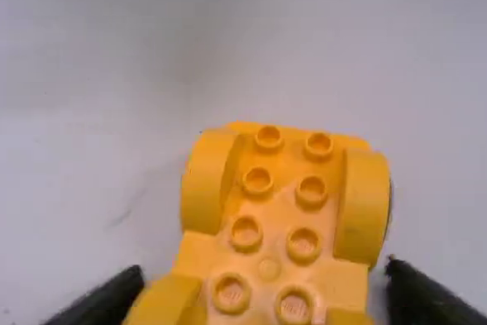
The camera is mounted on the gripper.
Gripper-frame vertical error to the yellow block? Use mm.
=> up by 22
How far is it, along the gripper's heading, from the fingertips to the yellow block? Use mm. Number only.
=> 7
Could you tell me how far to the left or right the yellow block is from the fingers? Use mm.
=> right by 5
